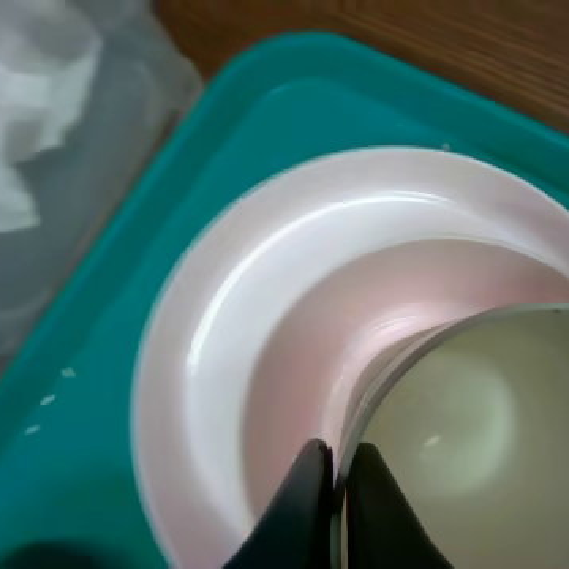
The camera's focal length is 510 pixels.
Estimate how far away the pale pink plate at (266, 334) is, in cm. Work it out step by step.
Actual size ≈ 18.1 cm
Edges: (132, 437), (548, 197)
Apparent size = sqrt((548 - 132)^2 + (437 - 197)^2) = 480 px
Distance = focal length * actual size / apparent size = 510 * 18.1 / 480 = 19.2 cm
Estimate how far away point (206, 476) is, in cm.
20.2
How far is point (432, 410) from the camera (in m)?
0.145
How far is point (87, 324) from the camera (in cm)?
23.4
